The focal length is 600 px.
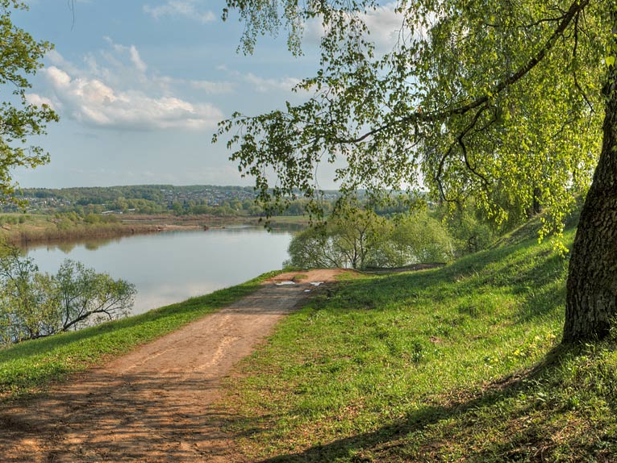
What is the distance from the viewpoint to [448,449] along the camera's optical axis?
5891 mm

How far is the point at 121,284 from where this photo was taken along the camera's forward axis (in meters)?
31.3

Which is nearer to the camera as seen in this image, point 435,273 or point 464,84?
point 464,84

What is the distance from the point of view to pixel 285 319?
15917mm

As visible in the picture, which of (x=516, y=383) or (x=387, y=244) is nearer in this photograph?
(x=516, y=383)

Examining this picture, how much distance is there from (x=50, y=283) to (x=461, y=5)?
26.3 meters

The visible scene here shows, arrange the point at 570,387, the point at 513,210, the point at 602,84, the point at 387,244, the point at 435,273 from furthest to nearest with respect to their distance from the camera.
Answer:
1. the point at 387,244
2. the point at 513,210
3. the point at 435,273
4. the point at 602,84
5. the point at 570,387

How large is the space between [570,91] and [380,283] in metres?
13.8

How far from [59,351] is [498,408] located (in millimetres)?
9372

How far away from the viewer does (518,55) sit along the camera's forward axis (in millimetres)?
7402

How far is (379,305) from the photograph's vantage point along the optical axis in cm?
1641

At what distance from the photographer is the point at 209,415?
26.8 feet

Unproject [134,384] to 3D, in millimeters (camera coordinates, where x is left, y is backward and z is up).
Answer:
(2920, -9677, -2569)

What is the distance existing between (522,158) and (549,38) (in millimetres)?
1504

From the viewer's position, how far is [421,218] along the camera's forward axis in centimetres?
4416

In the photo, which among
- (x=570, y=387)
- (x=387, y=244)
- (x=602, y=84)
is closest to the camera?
(x=570, y=387)

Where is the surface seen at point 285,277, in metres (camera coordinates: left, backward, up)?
(1.07, -25.14, -1.89)

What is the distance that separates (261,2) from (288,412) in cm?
544

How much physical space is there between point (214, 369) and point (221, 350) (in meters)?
1.54

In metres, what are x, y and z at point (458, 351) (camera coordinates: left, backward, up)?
(-2.39, -10.58, -1.98)

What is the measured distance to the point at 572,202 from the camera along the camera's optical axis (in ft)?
29.3

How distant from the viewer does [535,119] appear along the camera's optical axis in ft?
26.5
